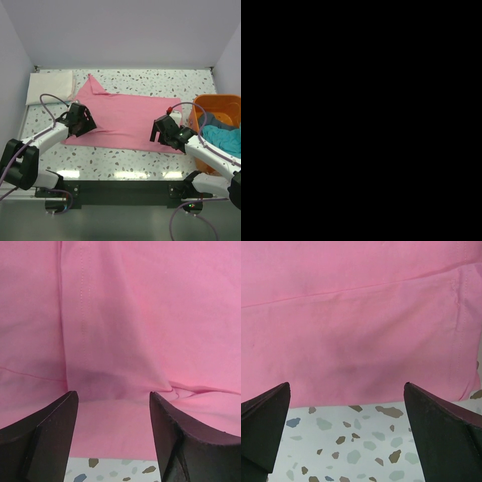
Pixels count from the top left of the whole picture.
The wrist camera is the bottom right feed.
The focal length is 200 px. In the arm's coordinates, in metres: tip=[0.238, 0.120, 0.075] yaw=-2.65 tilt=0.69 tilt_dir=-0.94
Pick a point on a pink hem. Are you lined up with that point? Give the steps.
Pink hem: at (349, 341)
Where the gripper would land if lowered vertically: (354, 369)
Gap right in the picture ≈ -0.005 m
Gap up in the picture ≈ 0.030 m
Picture right, in the arm's axes = (cos(yaw), sin(yaw)) = (cos(-2.65), sin(-2.65)) = (-0.882, -0.472)
Picture up, in the arm's axes = (-sin(yaw), cos(yaw)) = (0.472, -0.882)
Move = gap right × picture right + gap up × picture up = -0.005 × (-0.882, -0.472) + 0.030 × (0.472, -0.882) = (0.019, -0.024) m
Target = tip + move = (0.238, 0.120) + (0.019, -0.024) = (0.257, 0.096) m
Length of the move = √(0.019² + (-0.024)²) = 0.031 m
Lined up (within 0.02 m)? 0.031 ≥ 0.02, so no
